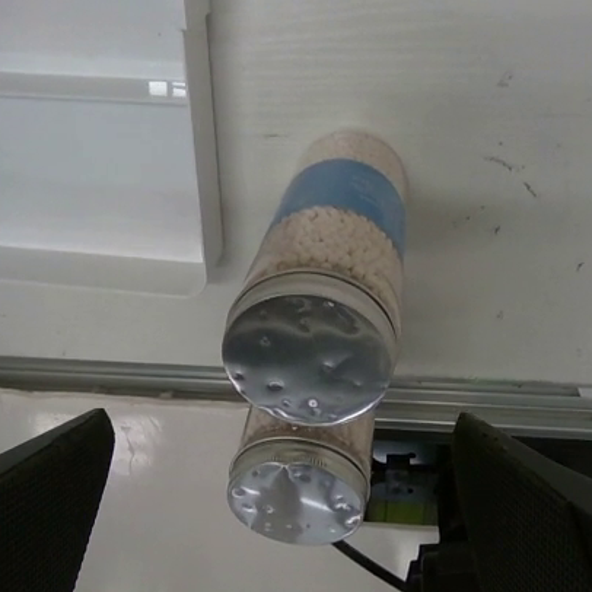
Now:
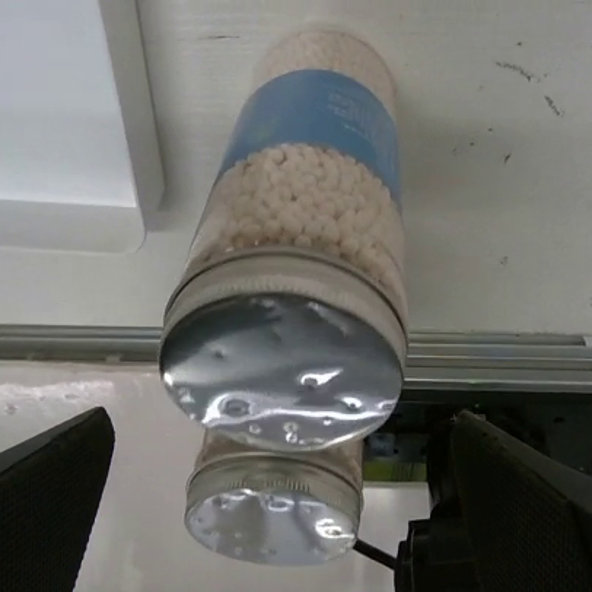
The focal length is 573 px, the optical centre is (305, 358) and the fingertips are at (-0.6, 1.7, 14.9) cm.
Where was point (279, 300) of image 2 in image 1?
[306, 300]
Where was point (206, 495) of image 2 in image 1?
[246, 468]
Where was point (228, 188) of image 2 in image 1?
[275, 236]
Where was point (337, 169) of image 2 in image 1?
[353, 224]
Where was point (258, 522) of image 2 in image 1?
[286, 496]
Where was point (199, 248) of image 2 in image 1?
[253, 275]
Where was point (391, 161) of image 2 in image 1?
[396, 223]
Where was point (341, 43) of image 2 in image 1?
[364, 141]
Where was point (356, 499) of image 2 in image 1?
[364, 482]
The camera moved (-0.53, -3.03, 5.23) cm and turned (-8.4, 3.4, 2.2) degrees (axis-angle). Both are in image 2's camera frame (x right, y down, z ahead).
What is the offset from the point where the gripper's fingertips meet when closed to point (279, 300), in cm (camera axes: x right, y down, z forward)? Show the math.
Match in image 1: (306, 300)
Lens distortion: small
With the camera's turn undone = (306, 300) rotated by (8.4, -3.4, -2.2) degrees = (268, 214)
Parallax in y = 214 − 300 = -86 px
Pixels from centre = 214 − 358 = -144 px
Depth = (focal length × move down − pixels from centre × move ahead) ÷ parallax = (573 × (-3.03) − (-144) × 5.23) ÷ (-86) = (-1736.19 − (-753.12)) ÷ (-86) = -983.07 ÷ (-86) = 11.4 cm
Right of the camera = (x − centre x) × depth ÷ focal length = (279 − 305) × 11.4 ÷ 573 = -0.5 cm
Down from the camera = (y − centre y) × depth ÷ focal length = (300 − 358) × 11.4 ÷ 573 = -1.2 cm
From the fingertips = (right, down, depth) − fingertips = (-0.5, -1.2, 11.4) − (-0.6, 1.7, 14.9) = (0.1, -2.9, -3.5) cm
Between the fingers? no
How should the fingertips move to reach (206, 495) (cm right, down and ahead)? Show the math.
Match in image 1: (246, 468)
Lens distortion: small
With the camera's turn undone = (246, 468) rotated by (8.4, -3.4, -2.2) degrees = (215, 386)
Parallax in y = 386 − 495 = -109 px
Pixels from centre = 386 − 358 = 28 px
Depth = (focal length × move down − pixels from centre × move ahead) ÷ parallax = (573 × (-3.03) − 28 × 5.23) ÷ (-109) = (-1736.19 − 146.44) ÷ (-109) = -1882.63 ÷ (-109) = 17.3 cm
Right of the camera = (x − centre x) × depth ÷ focal length = (206 − 305) × 17.3 ÷ 573 = -3.0 cm
Down from the camera = (y − centre y) × depth ÷ focal length = (495 − 358) × 17.3 ÷ 573 = 4.1 cm
From the fingertips = (right, down, depth) − fingertips = (-3.0, 4.1, 17.3) − (-0.6, 1.7, 14.9) = (-2.4, 2.4, 2.4) cm
Between the fingers? no
